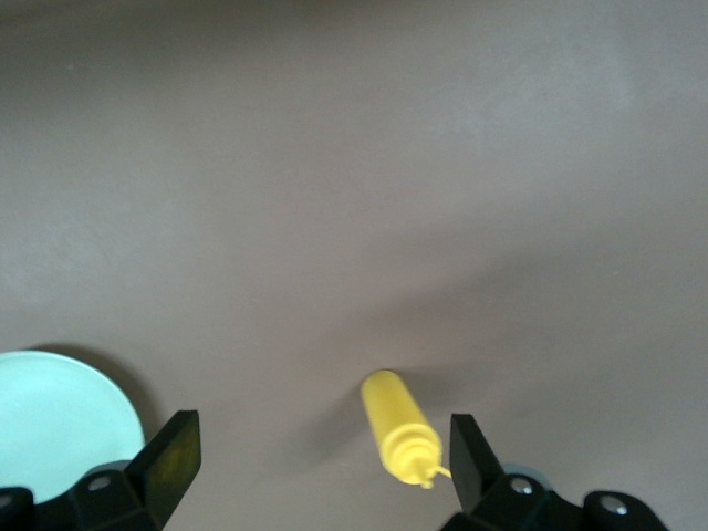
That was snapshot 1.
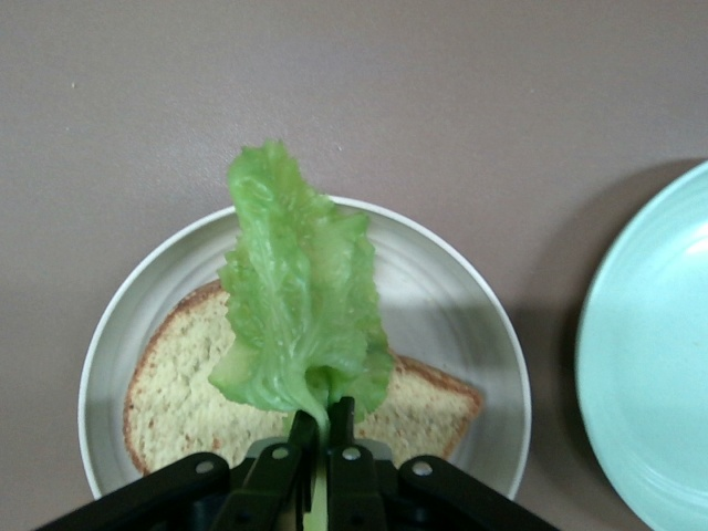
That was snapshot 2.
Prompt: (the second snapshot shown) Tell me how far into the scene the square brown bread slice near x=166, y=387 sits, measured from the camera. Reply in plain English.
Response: The square brown bread slice near x=166, y=387 appears at a camera distance of 7.4 in.

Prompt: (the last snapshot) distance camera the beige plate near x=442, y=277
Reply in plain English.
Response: As far as I can tell, the beige plate near x=442, y=277 is 7.9 in from the camera.

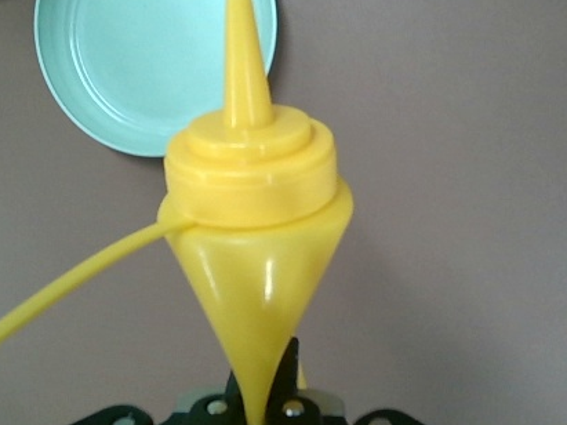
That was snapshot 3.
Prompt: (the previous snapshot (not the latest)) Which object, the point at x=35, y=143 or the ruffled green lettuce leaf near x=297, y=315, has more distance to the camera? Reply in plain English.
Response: Out of the point at x=35, y=143 and the ruffled green lettuce leaf near x=297, y=315, the one further from the camera is the point at x=35, y=143.

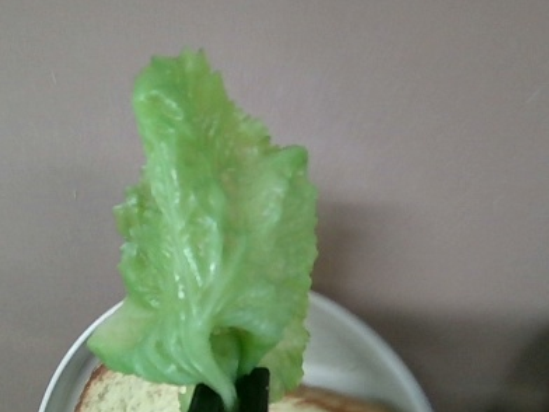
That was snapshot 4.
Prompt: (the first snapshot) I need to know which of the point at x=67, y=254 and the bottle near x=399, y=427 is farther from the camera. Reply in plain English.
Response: Given the point at x=67, y=254 and the bottle near x=399, y=427, the farther one from the lens is the point at x=67, y=254.

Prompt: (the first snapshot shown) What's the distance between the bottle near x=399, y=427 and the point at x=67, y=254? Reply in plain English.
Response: A straight line from the bottle near x=399, y=427 to the point at x=67, y=254 would be 14.0 in long.

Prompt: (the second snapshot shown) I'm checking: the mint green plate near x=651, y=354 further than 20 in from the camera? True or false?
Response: False.

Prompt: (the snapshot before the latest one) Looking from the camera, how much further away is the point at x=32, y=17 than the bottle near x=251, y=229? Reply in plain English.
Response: The point at x=32, y=17 sits deeper in the scene than the bottle near x=251, y=229, by 13.7 in.

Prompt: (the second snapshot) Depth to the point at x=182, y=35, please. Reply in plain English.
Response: The scene depth at the point at x=182, y=35 is 8.0 in.

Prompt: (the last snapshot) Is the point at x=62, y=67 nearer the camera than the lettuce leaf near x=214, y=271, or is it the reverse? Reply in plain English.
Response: Of the point at x=62, y=67 and the lettuce leaf near x=214, y=271, the one in front from the camera's view is the lettuce leaf near x=214, y=271.

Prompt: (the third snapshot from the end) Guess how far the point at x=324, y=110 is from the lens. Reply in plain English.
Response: The scene depth at the point at x=324, y=110 is 8.2 in.

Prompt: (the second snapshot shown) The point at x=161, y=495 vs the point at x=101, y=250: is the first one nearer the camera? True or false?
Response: True.

